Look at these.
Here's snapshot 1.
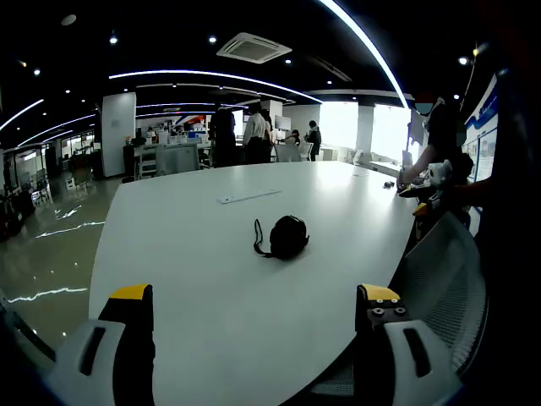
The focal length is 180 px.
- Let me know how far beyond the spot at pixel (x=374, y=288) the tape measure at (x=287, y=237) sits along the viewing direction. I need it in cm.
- The tape measure at (x=287, y=237) sits 31.2cm further back.
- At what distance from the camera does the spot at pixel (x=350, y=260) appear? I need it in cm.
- Close to 36.1cm.
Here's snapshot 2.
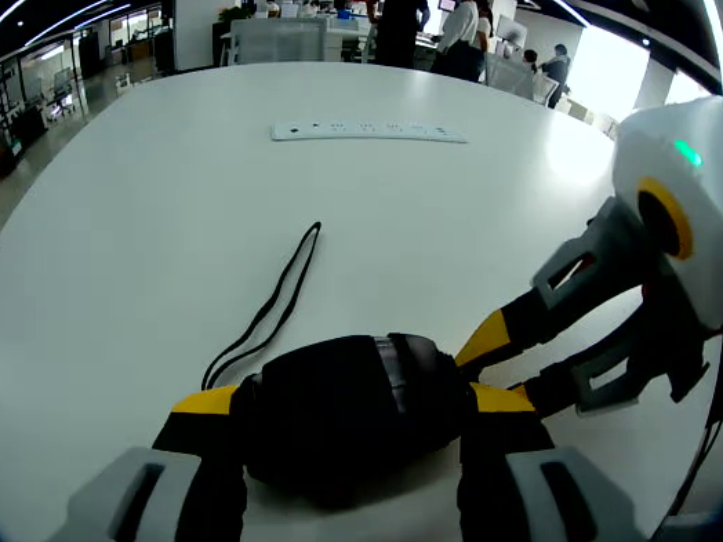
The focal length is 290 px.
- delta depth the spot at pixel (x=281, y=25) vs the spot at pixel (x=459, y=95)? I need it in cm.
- Around 44.3cm deeper.
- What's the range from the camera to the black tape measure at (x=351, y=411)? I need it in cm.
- About 7.8cm from the camera.
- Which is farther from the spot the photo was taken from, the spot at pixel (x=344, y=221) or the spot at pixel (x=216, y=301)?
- The spot at pixel (x=344, y=221) is deeper.
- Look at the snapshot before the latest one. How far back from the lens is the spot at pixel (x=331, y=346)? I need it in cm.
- The spot at pixel (x=331, y=346) sits about 18.0cm away.
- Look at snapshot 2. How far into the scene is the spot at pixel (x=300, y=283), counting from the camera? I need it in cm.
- 18.5cm, roughly.
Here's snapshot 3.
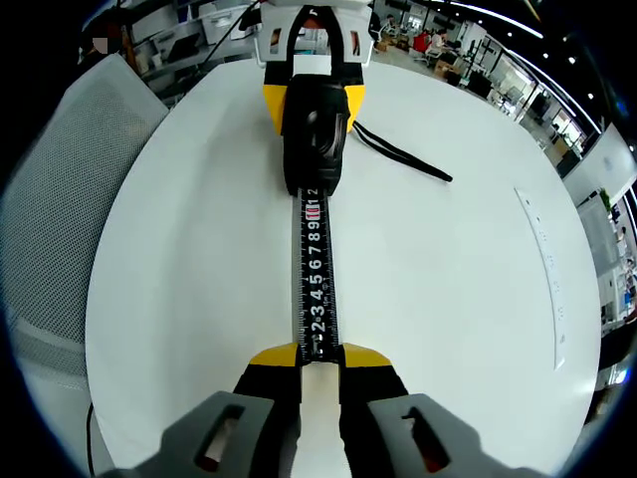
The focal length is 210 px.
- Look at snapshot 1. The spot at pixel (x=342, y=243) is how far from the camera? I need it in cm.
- Roughly 43.0cm.
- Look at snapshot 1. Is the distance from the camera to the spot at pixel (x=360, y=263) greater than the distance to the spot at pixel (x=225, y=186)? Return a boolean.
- False
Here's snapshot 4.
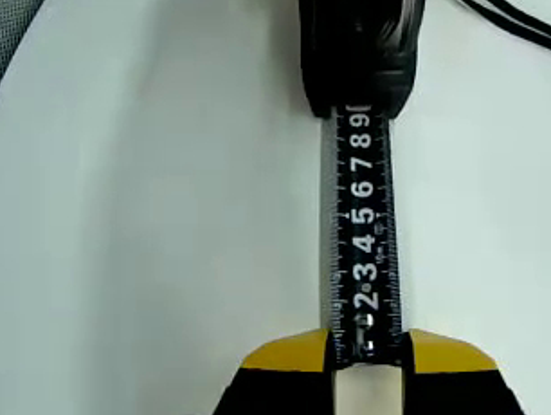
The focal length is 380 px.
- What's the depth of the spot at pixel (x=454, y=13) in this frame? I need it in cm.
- About 16.7cm from the camera.
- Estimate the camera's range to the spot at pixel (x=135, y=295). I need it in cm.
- It's roughly 14.8cm from the lens.
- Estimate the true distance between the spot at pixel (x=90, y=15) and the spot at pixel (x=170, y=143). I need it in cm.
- I'd say 13.2cm.
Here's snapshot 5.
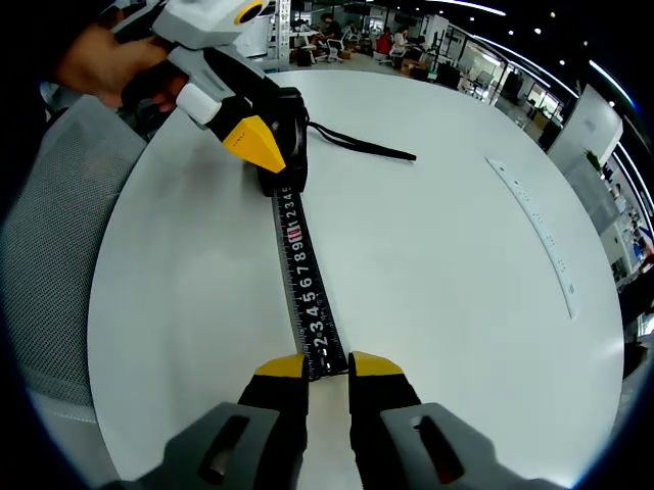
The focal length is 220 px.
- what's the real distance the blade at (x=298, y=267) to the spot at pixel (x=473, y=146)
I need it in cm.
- I get 36.5cm.
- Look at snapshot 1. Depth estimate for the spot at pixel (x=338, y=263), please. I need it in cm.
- Its depth is about 35.7cm.
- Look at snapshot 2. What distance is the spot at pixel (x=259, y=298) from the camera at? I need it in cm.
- Approximately 17.8cm.
